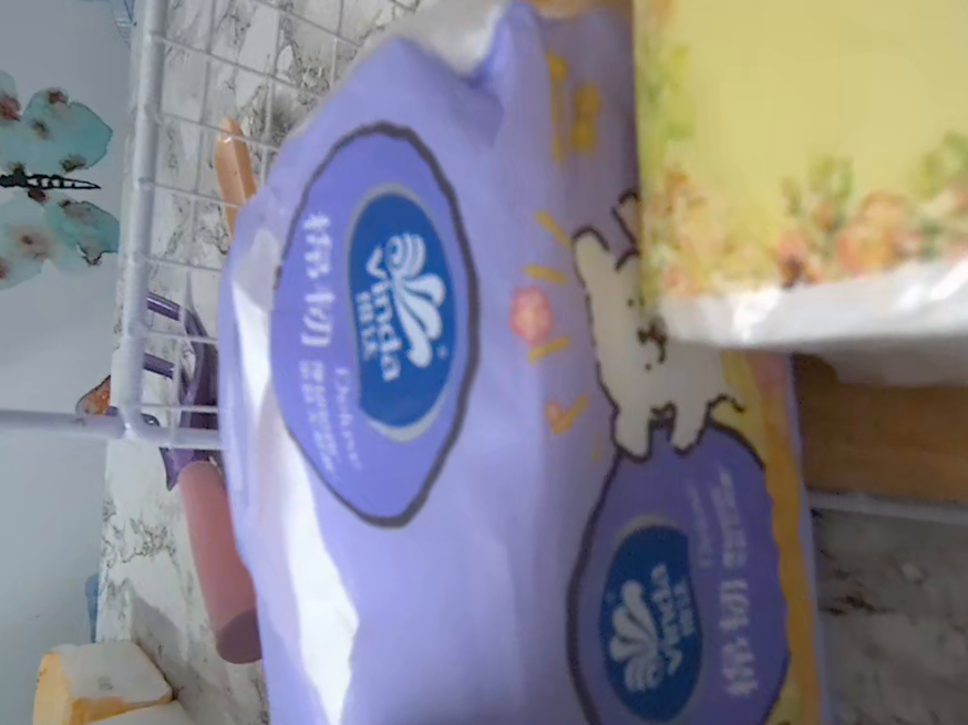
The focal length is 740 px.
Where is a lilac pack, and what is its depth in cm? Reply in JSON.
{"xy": [518, 489], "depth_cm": 8.0}
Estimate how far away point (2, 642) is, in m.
0.547
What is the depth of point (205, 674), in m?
0.355
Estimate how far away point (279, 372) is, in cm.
9.9
